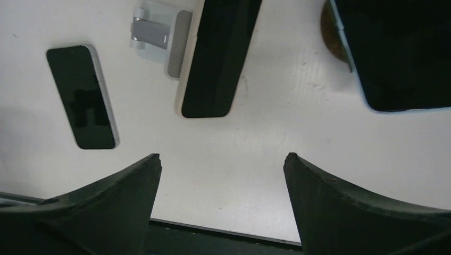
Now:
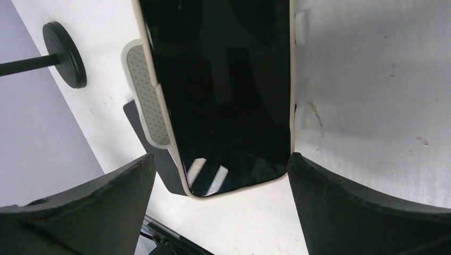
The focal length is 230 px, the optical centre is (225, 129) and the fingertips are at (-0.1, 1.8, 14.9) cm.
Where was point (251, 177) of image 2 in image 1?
[211, 111]
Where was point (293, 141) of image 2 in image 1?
[235, 94]
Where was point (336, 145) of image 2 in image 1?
[251, 101]
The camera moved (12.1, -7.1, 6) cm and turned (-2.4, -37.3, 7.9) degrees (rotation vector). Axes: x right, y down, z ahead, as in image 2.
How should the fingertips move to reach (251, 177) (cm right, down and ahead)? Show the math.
Same point in image 1: (211, 111)
Lens distortion: small
Without the rotation = (211, 111) rotated by (2.4, 37.3, -7.9) degrees = (375, 87)
Shift in x = 375 - 251 = 124 px
Pixels from centre = 375 - 225 = 150 px
Depth = (focal length * move right - pixels from centre * move ahead) / shift = (230 * 12.1 - 150 * 6) / 124 = (2783 - 900) / 124 = 1883 / 124 = 15.2 cm
Right of the camera = (x - centre x) * depth / focal length = (251 - 225) * 15.2 / 230 = 1.7 cm
Down from the camera = (y - centre y) * depth / focal length = (177 - 129) * 15.2 / 230 = 3.2 cm
From the fingertips = (right, down, depth) - fingertips = (1.7, 3.2, 15.2) - (-0.1, 1.8, 14.9) = (1.8, 1.4, 0.3) cm
Is that point where the fingertips would close? maybe
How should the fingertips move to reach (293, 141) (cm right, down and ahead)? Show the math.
Same point in image 1: (235, 94)
Lens distortion: small
Without the rotation = (235, 94) rotated by (2.4, 37.3, -7.9) degrees = (409, 58)
Shift in x = 409 - 293 = 116 px
Pixels from centre = 409 - 225 = 184 px
Depth = (focal length * move right - pixels from centre * move ahead) / shift = (230 * 12.1 - 184 * 6) / 116 = (2783 - 1104) / 116 = 1679 / 116 = 14.5 cm
Right of the camera = (x - centre x) * depth / focal length = (293 - 225) * 14.5 / 230 = 4.3 cm
Down from the camera = (y - centre y) * depth / focal length = (141 - 129) * 14.5 / 230 = 0.8 cm
From the fingertips = (right, down, depth) - fingertips = (4.3, 0.8, 14.5) - (-0.1, 1.8, 14.9) = (4.4, -1.0, -0.4) cm
Is that point where the fingertips would close? maybe
